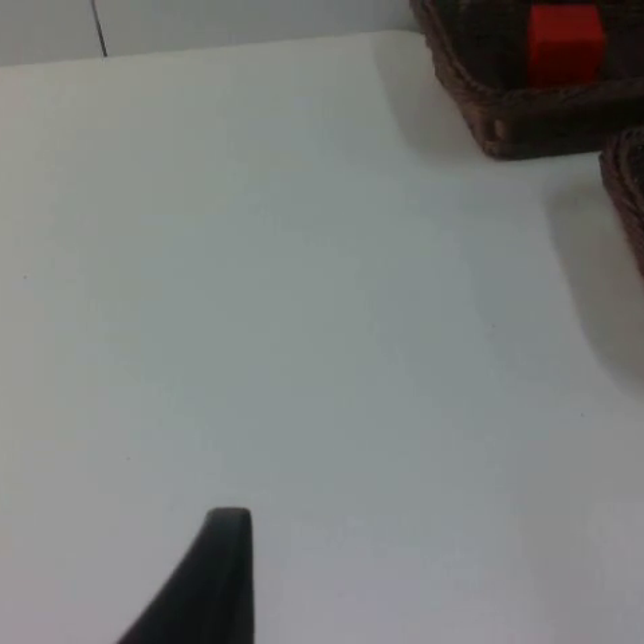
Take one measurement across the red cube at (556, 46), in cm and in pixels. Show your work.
Physical span ≈ 5.3 cm
Opposite edges: (529, 46), (604, 46)
Span in the image = 604 - 529 = 75 px
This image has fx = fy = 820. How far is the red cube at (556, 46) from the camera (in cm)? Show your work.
Distance = focal length · physical span / span in the image = 820 · 5.3 / 75 = 57.9 cm
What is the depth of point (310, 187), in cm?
61.6
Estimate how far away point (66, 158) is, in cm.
65.2
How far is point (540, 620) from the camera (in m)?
0.396
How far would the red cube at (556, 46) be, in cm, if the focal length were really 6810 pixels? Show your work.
Distance = focal length · physical span / span in the image = 6810 · 5.3 / 75 = 481.2 cm
